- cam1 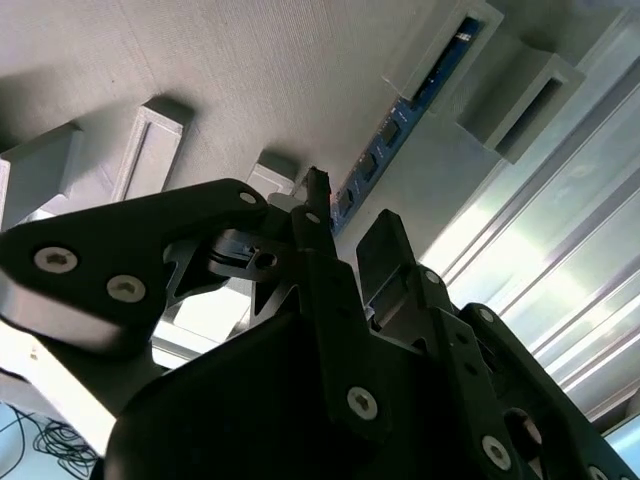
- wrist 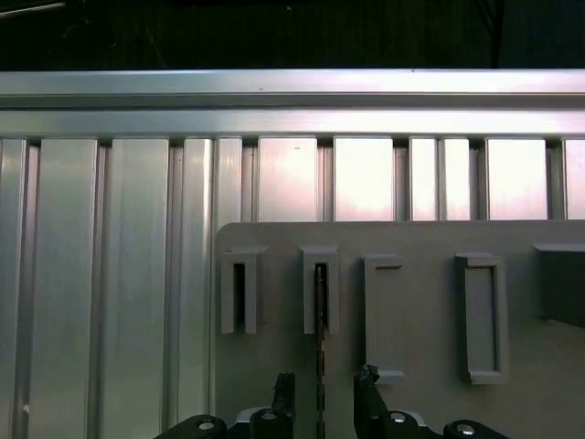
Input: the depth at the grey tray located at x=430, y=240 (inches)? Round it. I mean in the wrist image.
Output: 7 inches
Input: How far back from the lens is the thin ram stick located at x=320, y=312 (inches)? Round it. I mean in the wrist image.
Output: 6 inches
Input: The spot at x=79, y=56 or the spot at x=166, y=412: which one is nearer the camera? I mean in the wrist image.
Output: the spot at x=166, y=412
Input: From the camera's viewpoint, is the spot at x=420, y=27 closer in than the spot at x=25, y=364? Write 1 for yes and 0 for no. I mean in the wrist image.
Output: 0
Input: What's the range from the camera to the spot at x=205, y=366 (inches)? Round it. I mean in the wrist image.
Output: 7 inches
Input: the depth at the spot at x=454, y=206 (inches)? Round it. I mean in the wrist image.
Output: 7 inches
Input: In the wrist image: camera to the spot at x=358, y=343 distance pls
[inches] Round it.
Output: 7 inches
